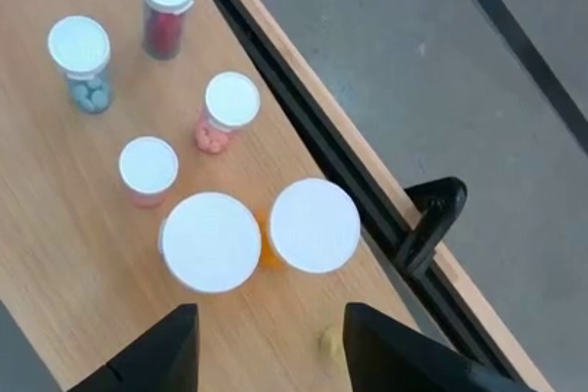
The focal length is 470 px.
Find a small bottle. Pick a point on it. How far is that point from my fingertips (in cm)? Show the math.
Where the fingertips would meet: at (282, 330), depth ≈ 10.9 cm
Small bottle: at (77, 38), depth ≈ 20.8 cm
Ahead = object depth - fingertip depth = 20.8 - 10.9 = 9.9 cm
Right of the fingertips ≈ -8.1 cm
Down from the fingertips ≈ -11.2 cm
Straight-line distance = sqrt(ahead^2 + right^2 + down^2) = sqrt(9.9^2 + (-8.1)^2 + (-11.2)^2) = 17.0 cm
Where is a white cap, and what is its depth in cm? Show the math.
Location: (209, 234)
Opposite edges: (176, 207), (246, 278)
Span in pixels = sqrt((246 - 176)^2 + (278 - 207)^2) = 100 px
Actual span ≈ 4.4 cm
Depth = focal length * actual span / span in pixels = 470 * 4.4 / 100 = 20.7 cm
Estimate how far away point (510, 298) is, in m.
1.33
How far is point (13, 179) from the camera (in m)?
0.26
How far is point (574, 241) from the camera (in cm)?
138.0
